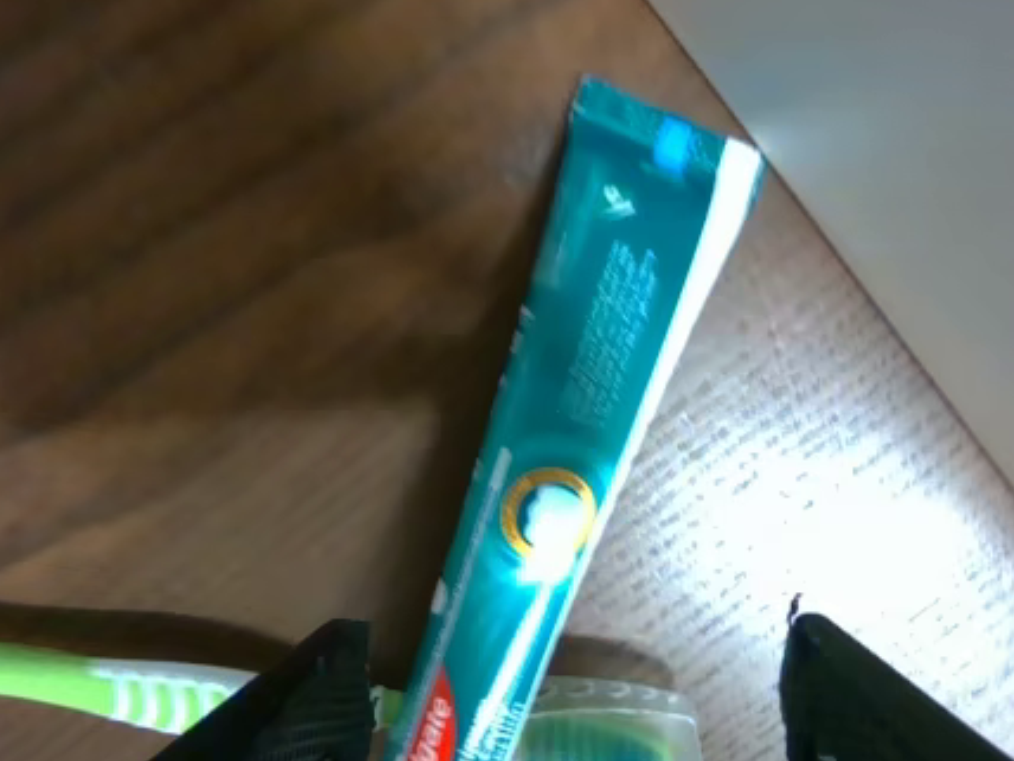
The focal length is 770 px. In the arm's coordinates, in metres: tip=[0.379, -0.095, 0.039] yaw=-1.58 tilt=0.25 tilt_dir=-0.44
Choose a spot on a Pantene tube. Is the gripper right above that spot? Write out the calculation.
Pantene tube: pixel (657, 178)
Where the gripper would land: (532, 551)
Offset right in the image ~ 0.021 m
Offset up in the image ~ 0.058 m
Image right, in the arm's axes = (cos(yaw), sin(yaw)) = (cos(-1.58), sin(-1.58)) = (-0.009, -1.000)
Image up, in the arm's axes = (-sin(yaw), cos(yaw)) = (1.000, -0.009)
Move = offset right * image right + offset up * image up = 0.021 * (-0.009, -1.000) + 0.058 * (1.000, -0.009) = (0.058, -0.022) m
New position = tip + move = (0.379, -0.095) + (0.058, -0.022) = (0.437, -0.117) m
Distance to move = sqrt(0.058**2 + (-0.022)**2) = 0.062 m
Lined up (within 0.02 m)? 0.062 >= 0.02, so no
